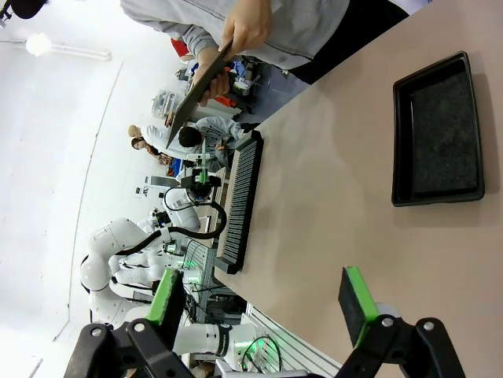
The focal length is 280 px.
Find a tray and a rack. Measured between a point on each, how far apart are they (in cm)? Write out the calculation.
Tray: at (436, 130), depth ~ 30.9 cm
Rack: at (240, 201), depth ~ 97.3 cm
Gap in the image plane ~ 30.4 cm
Depth gap = 97.3 - 30.9 = 66.4 cm
Total distance = sqrt(gap in the image plane**2 + depth gap**2) = sqrt(30.4**2 + 66.4**2) = 73.0 cm
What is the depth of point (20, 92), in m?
4.03
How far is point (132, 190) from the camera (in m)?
5.09
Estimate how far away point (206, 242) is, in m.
2.14
